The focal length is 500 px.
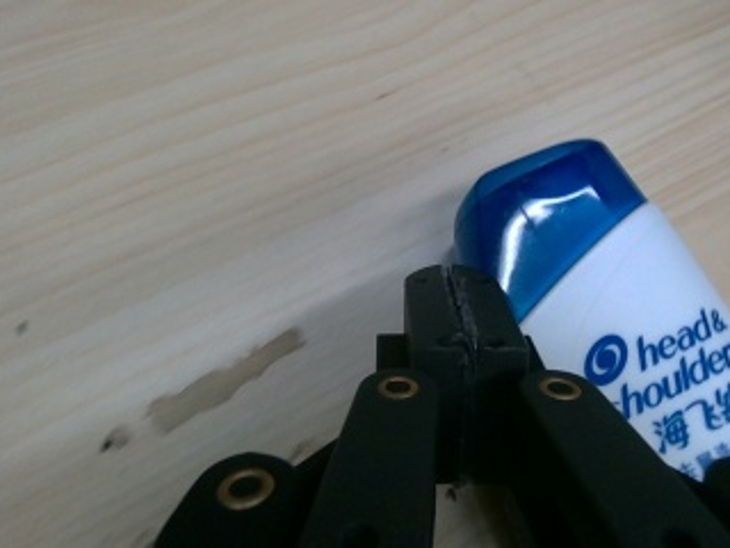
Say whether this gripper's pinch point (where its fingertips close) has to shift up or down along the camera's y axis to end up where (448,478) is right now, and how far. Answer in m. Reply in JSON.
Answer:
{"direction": "down", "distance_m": 0.026}

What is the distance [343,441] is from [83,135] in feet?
0.425

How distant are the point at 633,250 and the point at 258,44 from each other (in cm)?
13.0

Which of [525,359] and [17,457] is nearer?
[525,359]

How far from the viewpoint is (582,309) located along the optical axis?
89 mm

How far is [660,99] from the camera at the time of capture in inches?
6.20

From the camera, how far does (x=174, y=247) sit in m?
0.134

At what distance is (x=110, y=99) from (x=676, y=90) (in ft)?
0.592

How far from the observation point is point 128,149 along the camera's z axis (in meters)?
0.145

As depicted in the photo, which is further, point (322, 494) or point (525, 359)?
point (525, 359)

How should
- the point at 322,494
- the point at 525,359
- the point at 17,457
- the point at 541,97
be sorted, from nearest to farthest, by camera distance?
the point at 322,494
the point at 525,359
the point at 17,457
the point at 541,97

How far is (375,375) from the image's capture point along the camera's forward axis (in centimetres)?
7.5

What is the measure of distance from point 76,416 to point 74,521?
0.072ft

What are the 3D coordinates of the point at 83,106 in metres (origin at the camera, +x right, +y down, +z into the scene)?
(-0.082, -0.049, 0.150)

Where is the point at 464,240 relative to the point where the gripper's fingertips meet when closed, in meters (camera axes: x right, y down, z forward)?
(0.002, -0.014, -0.011)

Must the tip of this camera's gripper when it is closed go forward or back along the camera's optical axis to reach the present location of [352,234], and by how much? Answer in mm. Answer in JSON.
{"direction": "forward", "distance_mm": 24}

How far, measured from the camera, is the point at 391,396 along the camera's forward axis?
0.069 metres

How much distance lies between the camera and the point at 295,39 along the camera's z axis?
162 millimetres

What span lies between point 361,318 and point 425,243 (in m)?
0.028

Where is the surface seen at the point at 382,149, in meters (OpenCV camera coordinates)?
(0.005, -0.037, 0.147)

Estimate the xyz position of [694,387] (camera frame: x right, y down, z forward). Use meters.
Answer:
(0.072, 0.025, 0.102)

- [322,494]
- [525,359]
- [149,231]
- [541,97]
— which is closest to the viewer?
[322,494]

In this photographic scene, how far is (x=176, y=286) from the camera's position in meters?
0.130

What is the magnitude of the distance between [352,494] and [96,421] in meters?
0.089

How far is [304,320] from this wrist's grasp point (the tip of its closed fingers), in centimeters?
3.7

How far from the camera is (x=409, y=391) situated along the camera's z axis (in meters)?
0.071
